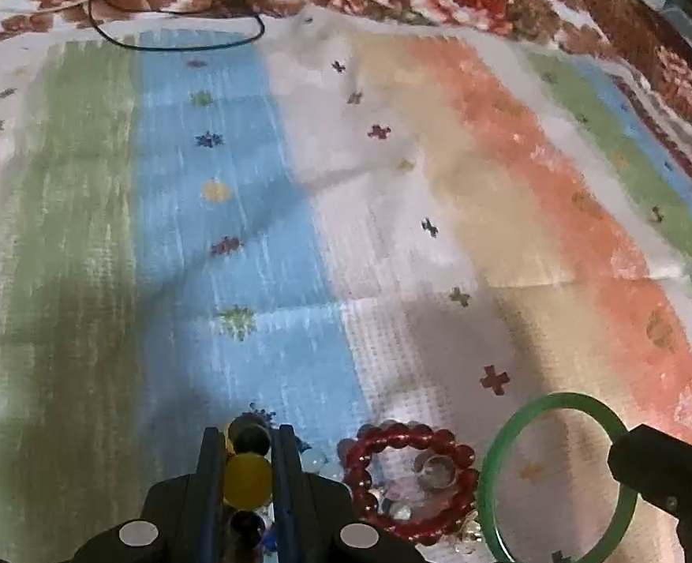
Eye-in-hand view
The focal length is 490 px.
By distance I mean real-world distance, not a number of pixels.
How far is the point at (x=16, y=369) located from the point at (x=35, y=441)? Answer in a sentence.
The distance is about 1.7 in.
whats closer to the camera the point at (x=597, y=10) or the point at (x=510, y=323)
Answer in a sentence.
The point at (x=510, y=323) is nearer the lens.
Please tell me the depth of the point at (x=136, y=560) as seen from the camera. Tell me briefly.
Roughly 2.4 in.
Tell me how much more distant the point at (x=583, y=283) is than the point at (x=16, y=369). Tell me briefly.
5.3 in farther.
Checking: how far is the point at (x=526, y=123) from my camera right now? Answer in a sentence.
That's 19.3 in.
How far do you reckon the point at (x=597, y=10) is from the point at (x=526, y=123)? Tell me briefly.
Just about 22.7 in.
